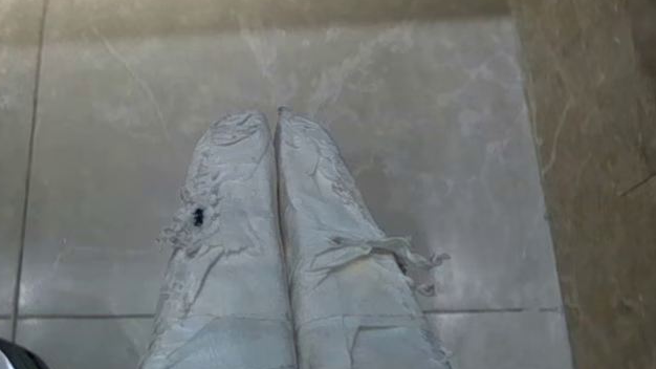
### Can you tell how far the surface at (490, 281) is from the camera in inches? Round it. Reply in plain English.
The camera is separated from the surface at (490, 281) by 27 inches.

### What is the distance between the camera and the surface at (49, 39) in inches? Round it. Reply in plain English.
From the viewpoint of this photo, the surface at (49, 39) is 29 inches away.

### Compute the depth of the surface at (599, 344) in camera coordinates. Use inches. Round it. Reply in plain English.
In camera coordinates, the surface at (599, 344) has a depth of 24 inches.

### What's the depth to the surface at (74, 139) in inches? Round it. Reply in plain English.
From the viewpoint of this photo, the surface at (74, 139) is 27 inches away.

### Could you estimate how far the surface at (555, 214) is from the camera in inches? Round it. Reply in plain English.
The surface at (555, 214) sits 27 inches from the camera.

### How much distance lies between the surface at (566, 205) and the surface at (599, 344), point to point in inches? Round it. Reply in plain English.
A straight line from the surface at (566, 205) to the surface at (599, 344) would be 5 inches long.

